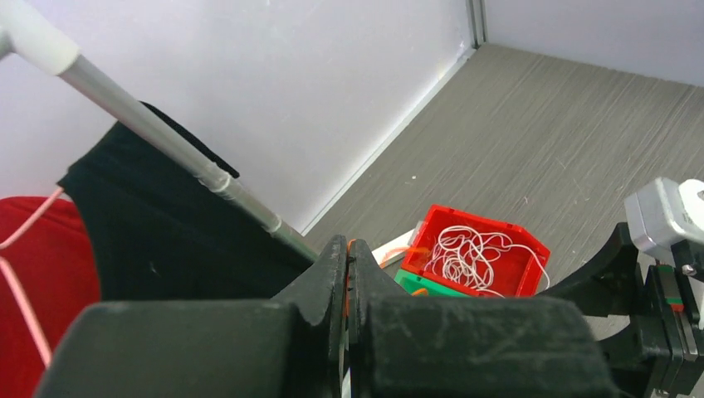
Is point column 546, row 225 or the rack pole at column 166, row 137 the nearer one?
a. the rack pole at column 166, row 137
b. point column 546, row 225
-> a
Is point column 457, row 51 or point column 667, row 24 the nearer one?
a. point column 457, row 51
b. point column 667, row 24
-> b
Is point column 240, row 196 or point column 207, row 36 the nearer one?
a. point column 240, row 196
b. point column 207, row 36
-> a
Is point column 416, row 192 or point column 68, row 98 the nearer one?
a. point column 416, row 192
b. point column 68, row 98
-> b
